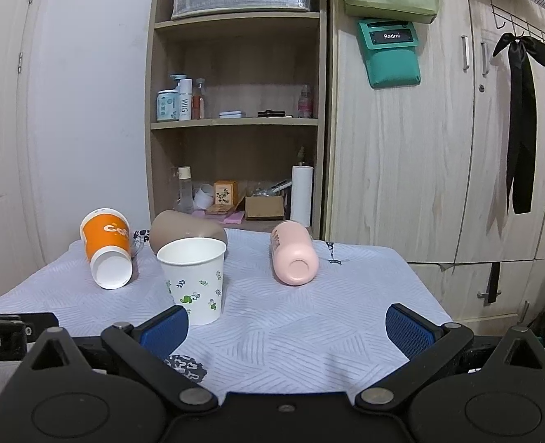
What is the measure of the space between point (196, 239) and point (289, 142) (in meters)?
0.766

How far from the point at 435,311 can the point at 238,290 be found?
0.803ft

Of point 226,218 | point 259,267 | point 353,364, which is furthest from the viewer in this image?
point 226,218

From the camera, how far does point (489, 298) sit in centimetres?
77.4

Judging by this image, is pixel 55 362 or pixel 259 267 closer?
pixel 55 362

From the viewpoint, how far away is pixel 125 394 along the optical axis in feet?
0.167

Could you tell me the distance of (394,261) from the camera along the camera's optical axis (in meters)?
0.467

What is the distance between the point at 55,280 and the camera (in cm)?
37.0

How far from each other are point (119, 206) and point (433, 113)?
48.15 inches

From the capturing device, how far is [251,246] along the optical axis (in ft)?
1.661

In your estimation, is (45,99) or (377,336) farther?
(45,99)

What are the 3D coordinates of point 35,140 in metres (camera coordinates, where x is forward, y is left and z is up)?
(1.138, 1.170, 0.414)

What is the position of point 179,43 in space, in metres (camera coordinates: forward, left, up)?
(0.868, 0.313, 0.596)

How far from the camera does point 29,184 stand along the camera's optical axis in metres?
1.149

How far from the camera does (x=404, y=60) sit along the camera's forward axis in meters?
0.598

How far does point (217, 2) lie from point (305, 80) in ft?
1.380

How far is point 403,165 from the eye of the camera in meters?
0.700

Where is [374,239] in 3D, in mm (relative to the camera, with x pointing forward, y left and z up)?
(758, -262, -46)

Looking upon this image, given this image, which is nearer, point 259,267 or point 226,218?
point 259,267

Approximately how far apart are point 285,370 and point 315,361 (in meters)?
0.030

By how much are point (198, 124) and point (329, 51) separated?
0.391 metres

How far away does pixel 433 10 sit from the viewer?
0.480 meters

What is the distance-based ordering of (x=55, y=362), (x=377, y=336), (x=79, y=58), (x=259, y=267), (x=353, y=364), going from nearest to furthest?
(x=55, y=362), (x=353, y=364), (x=377, y=336), (x=259, y=267), (x=79, y=58)
